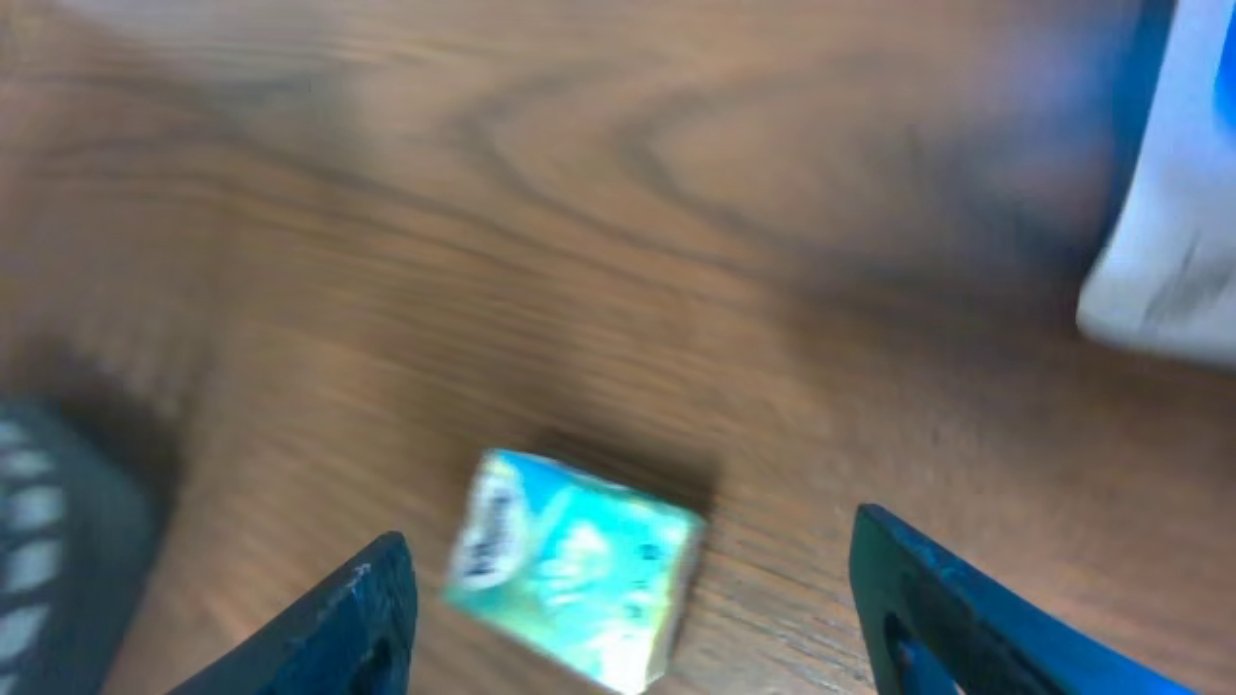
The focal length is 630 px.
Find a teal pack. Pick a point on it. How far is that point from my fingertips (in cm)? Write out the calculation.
Where the fingertips would meet: at (610, 574), depth ≈ 9.5 cm
Teal pack: at (572, 560), depth ≈ 18.8 cm
Ahead = object depth − fingertip depth = 18.8 − 9.5 = 9.3 cm
Right of the fingertips ≈ -1.2 cm
Down from the fingertips ≈ 3.0 cm
Total distance = √(ahead² + right² + down²) = √(9.3² + (-1.2)² + 3.0²) = 9.8 cm
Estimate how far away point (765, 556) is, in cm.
19.5
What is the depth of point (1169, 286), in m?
0.134
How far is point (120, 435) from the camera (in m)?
0.349
